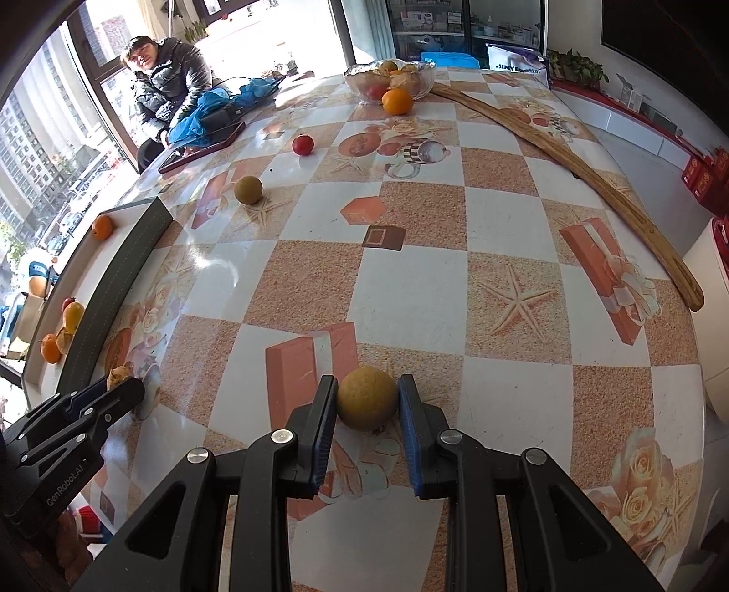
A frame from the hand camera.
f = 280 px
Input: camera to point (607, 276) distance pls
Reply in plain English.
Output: Point (607, 276) appears at a camera distance of 13.4 centimetres.
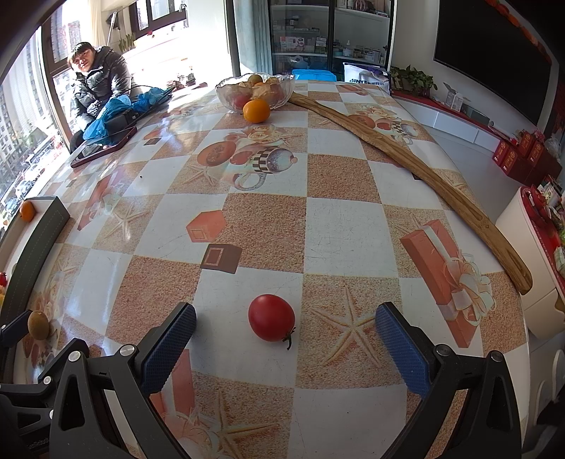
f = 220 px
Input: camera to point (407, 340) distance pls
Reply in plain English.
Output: Point (407, 340) appears at a camera distance of 7.2 centimetres.
